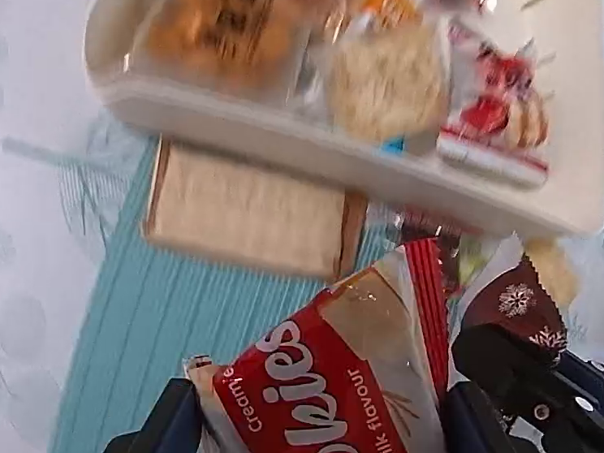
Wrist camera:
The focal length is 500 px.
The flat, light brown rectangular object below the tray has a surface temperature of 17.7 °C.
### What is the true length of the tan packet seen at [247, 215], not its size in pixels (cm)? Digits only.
12.8

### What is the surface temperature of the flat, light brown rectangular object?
17.7 °C

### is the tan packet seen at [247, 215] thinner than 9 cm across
yep

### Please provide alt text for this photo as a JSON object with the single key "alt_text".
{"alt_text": "A black gripper holds a red and beige snack packet above a teal surface, near a white tray of packaged food."}

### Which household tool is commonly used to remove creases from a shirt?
A clothes iron.

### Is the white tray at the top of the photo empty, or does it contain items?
It contains items.

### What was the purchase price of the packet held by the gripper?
The photo cannot show that.

